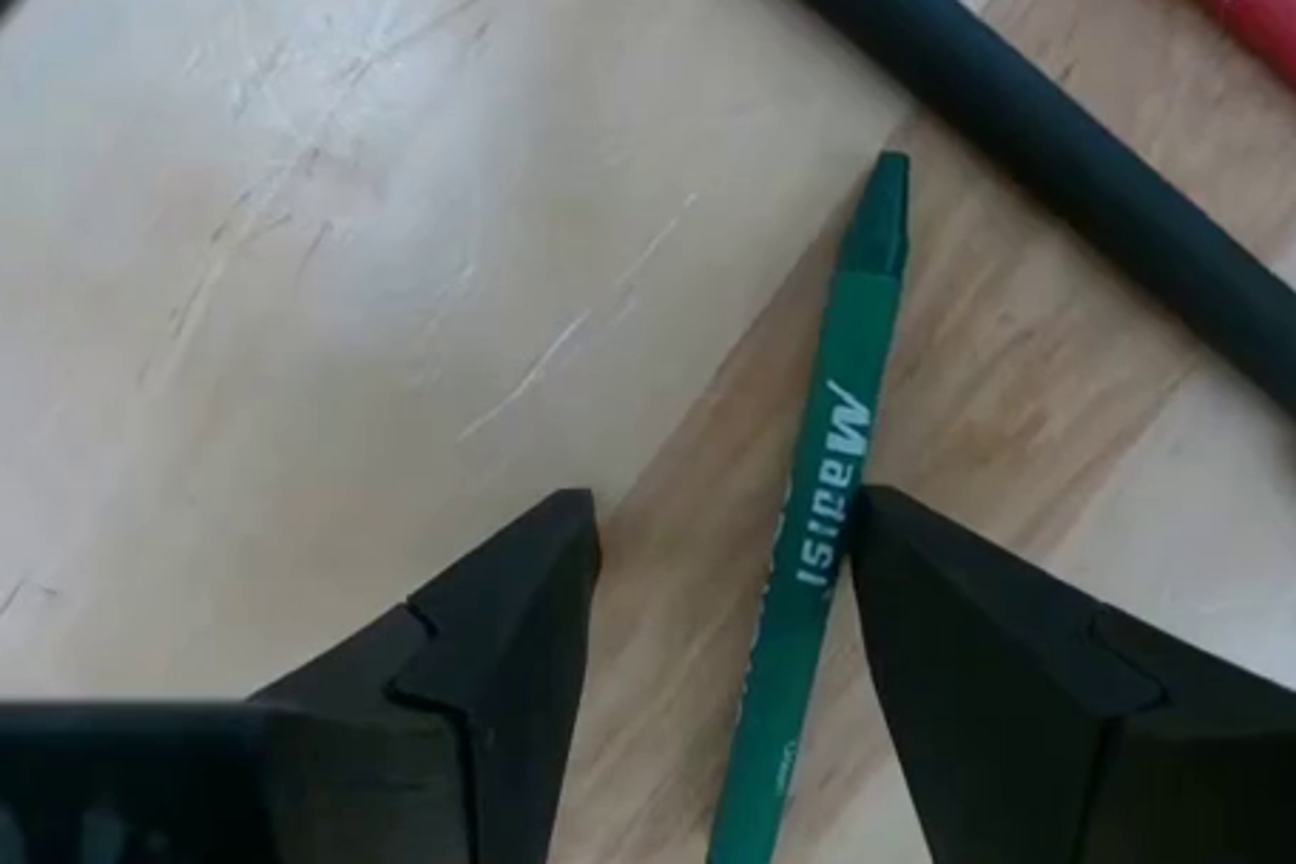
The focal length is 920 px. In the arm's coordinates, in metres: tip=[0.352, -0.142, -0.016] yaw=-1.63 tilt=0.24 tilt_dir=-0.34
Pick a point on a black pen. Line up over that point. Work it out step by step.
Black pen: pixel (1092, 194)
Spot straight below the gripper: (727, 533)
Gap right in the image ≈ 0.033 m
Gap up in the image ≈ 0.038 m
Image right, in the arm's axes = (cos(yaw), sin(yaw)) = (cos(-1.63), sin(-1.63)) = (-0.059, -0.998)
Image up, in the arm's axes = (-sin(yaw), cos(yaw)) = (0.998, -0.059)
Move = gap right * image right + gap up * image up = 0.033 * (-0.059, -0.998) + 0.038 * (0.998, -0.059) = (0.036, -0.035) m
Target = tip + move = (0.352, -0.142) + (0.036, -0.035) = (0.388, -0.177) m
Length of the move = sqrt(0.036^2 + (-0.035)^2) = 0.050 m
Lined up before moving (within 0.02 m)? 0.050 >= 0.02, so no
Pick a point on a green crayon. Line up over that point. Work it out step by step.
Green crayon: pixel (822, 521)
Spot straight below the gripper: (727, 533)
Gap right in the image ≈ 0.008 m
Gap up in the image ≈ 0.005 m
Image right, in the arm's axes = (cos(yaw), sin(yaw)) = (cos(-1.63), sin(-1.63)) = (-0.059, -0.998)
Image up, in the arm's axes = (-sin(yaw), cos(yaw)) = (0.998, -0.059)
Move = gap right * image right + gap up * image up = 0.008 * (-0.059, -0.998) + 0.005 * (0.998, -0.059) = (0.005, -0.008) m
Target = tip + move = (0.352, -0.142) + (0.005, -0.008) = (0.357, -0.150) m
Length of the move = sqrt(0.005^2 + (-0.008)^2) = 0.009 m
Lined up before moving (within 0.02 m)? 0.009 < 0.02, so yes
